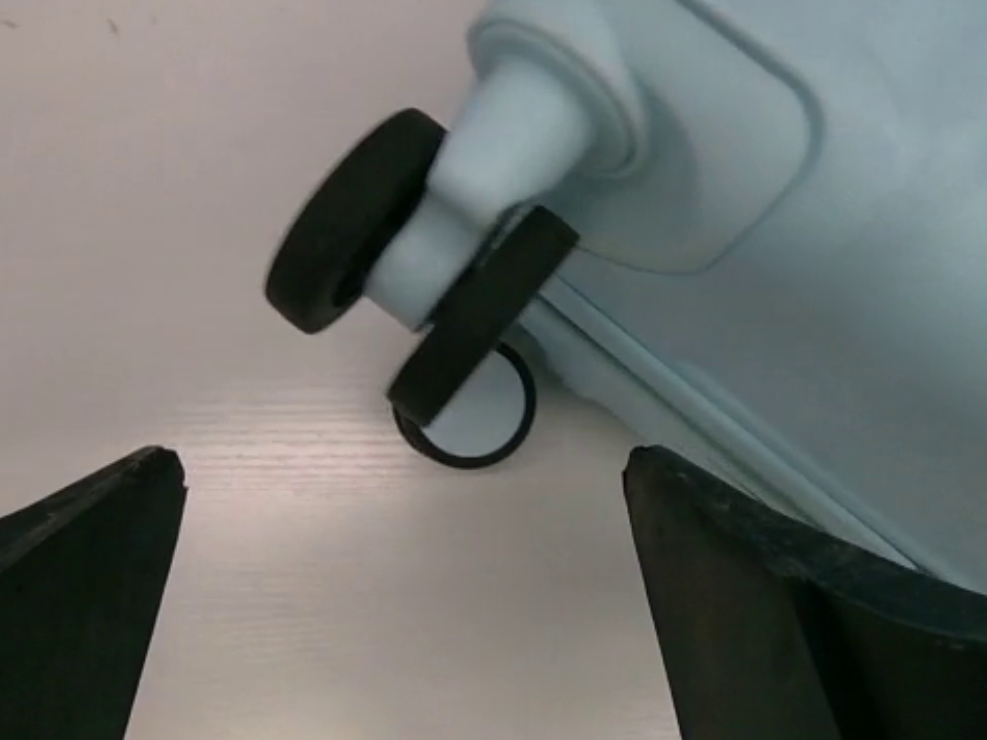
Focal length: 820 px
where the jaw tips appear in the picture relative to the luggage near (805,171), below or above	below
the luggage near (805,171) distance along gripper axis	44 millimetres
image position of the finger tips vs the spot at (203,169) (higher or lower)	lower
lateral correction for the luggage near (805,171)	right
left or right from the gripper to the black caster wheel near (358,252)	left
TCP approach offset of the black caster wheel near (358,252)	48 millimetres
